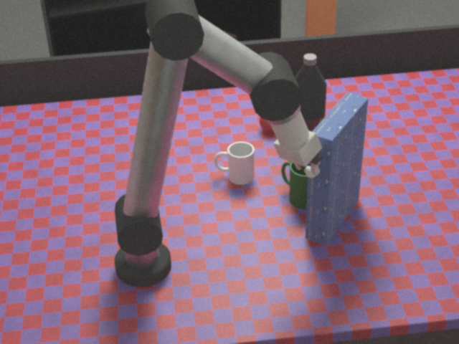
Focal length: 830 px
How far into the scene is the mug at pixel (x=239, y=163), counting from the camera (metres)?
around 2.06 m
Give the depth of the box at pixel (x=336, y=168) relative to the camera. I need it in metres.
around 1.81 m
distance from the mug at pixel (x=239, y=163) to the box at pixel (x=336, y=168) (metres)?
around 0.33 m
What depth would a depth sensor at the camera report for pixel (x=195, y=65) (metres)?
around 2.47 m
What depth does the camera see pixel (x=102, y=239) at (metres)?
around 1.95 m
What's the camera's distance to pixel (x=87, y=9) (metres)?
around 3.02 m
